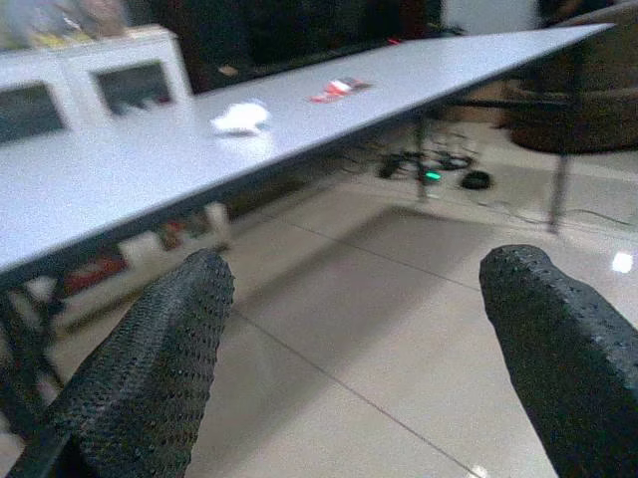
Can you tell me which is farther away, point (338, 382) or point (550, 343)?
Point (338, 382)
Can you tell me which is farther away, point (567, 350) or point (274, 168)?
Point (274, 168)
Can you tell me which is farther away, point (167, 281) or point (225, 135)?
Point (225, 135)
